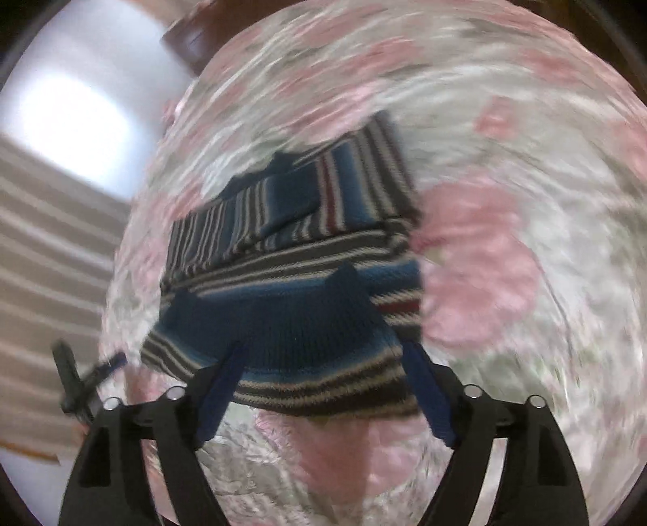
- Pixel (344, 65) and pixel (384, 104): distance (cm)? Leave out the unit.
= 25.4
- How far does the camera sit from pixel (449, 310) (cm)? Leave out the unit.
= 19.5
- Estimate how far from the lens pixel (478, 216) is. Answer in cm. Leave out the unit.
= 20.1
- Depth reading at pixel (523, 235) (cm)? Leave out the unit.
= 16.9
